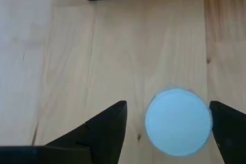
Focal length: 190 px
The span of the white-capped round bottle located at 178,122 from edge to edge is 3 cm.
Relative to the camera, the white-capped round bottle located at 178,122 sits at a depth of 7 cm.
